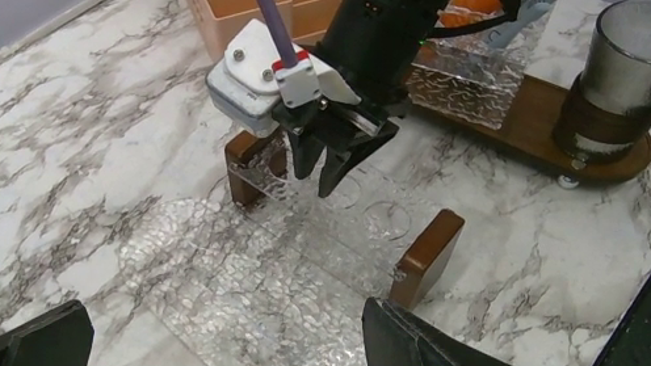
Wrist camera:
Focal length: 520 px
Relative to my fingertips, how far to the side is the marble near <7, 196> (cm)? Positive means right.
-24
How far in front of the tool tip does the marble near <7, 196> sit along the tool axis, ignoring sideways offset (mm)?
294
